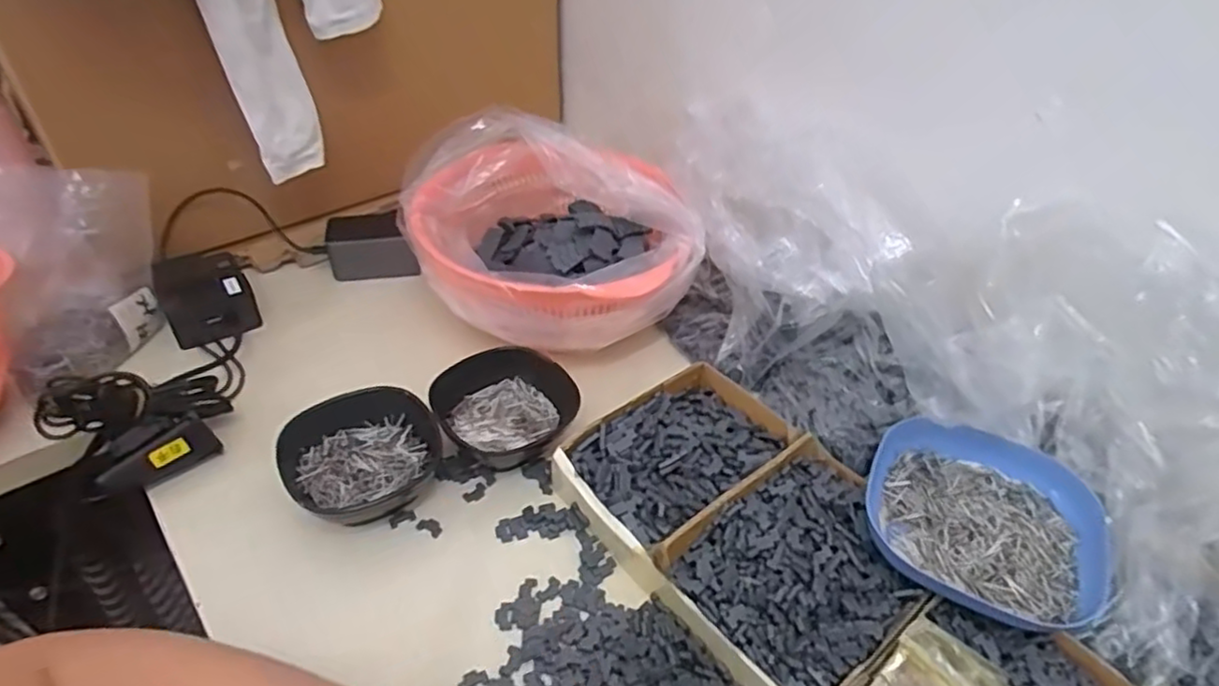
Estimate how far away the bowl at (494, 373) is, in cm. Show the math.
Edges: (457, 446), (549, 358)
Actual size ≈ 10.3 cm
Size in pixels = √((549 − 457)² + (446 − 358)²) = 127 px
Focal length ≈ 680 px
Distance from the camera = focal length × actual size / size in pixels = 680 × 10.3 / 127 = 55.1 cm
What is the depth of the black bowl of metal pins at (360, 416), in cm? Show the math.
Edges: (275, 455), (442, 455)
Actual size ≈ 12.5 cm
Size in pixels = 442 − 275 = 167 px
Distance from the camera = focal length × actual size / size in pixels = 680 × 12.5 / 167 = 50.9 cm
